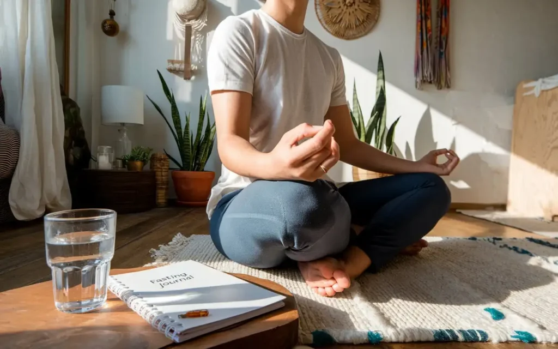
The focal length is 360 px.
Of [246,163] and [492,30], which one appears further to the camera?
[492,30]

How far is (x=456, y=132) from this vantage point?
8.71 feet

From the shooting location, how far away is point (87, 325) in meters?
0.42

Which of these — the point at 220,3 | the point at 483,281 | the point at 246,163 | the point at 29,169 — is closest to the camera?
the point at 246,163

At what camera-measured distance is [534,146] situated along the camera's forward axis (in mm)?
2350

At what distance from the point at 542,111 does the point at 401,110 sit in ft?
2.79

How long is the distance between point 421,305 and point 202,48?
7.78ft

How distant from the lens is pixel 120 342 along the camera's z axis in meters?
0.39

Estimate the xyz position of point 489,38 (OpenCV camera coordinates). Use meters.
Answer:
(1.56, -1.00, 2.66)

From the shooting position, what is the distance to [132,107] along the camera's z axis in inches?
88.8

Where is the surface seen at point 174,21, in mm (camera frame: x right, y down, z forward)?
(-748, -1090, 2566)

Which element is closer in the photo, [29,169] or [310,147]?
[310,147]

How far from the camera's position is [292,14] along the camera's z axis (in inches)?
36.3

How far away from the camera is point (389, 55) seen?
2648 mm

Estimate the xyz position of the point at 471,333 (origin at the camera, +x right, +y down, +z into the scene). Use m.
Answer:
(0.31, 0.25, 0.57)

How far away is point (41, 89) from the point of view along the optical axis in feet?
5.73

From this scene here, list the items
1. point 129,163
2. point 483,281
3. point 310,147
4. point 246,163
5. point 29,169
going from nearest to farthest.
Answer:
point 310,147 < point 246,163 < point 483,281 < point 29,169 < point 129,163

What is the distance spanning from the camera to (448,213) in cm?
247

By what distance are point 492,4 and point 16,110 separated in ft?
10.2

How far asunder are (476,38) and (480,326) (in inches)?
105

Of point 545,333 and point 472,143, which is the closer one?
point 545,333

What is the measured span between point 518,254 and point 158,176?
6.49 ft

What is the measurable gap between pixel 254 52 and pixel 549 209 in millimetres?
2157
